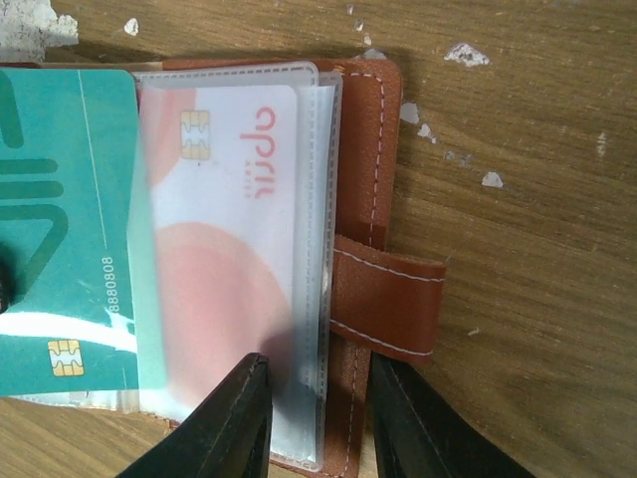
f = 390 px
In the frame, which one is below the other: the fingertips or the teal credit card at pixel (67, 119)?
the fingertips
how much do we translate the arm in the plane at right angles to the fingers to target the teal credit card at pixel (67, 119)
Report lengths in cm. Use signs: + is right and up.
[-6.0, 5.7]
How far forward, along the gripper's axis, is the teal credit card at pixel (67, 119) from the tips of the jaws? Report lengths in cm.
2.3
